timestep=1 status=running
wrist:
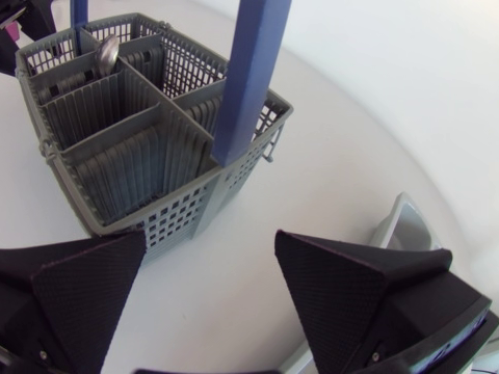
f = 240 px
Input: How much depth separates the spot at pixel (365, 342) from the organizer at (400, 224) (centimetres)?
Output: 23.5 cm
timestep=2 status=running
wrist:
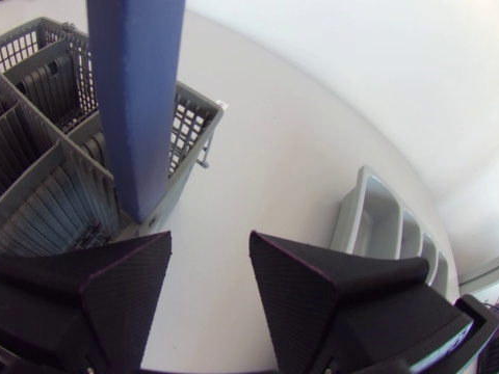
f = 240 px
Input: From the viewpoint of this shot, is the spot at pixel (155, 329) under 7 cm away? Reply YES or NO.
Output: NO
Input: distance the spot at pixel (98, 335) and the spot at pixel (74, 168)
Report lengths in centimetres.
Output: 9.2 cm
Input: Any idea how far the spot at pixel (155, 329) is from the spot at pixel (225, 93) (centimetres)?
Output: 31.2 cm
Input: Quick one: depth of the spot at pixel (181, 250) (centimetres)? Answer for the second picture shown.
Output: 20.2 cm
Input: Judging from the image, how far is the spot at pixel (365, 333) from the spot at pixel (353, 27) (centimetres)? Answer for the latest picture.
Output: 53.0 cm
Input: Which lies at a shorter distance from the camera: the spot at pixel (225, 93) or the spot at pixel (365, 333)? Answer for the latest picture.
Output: The spot at pixel (365, 333)
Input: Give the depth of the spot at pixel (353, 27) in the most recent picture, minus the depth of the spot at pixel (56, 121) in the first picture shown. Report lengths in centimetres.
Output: 24.3 cm
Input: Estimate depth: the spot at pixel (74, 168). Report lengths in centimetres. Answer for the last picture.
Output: 10.1 cm
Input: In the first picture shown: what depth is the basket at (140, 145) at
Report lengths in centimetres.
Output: 14.5 cm
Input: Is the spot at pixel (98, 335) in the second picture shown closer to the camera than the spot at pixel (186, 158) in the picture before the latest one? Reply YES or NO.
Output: YES
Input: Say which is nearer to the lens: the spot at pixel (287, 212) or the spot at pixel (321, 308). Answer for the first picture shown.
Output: The spot at pixel (321, 308)
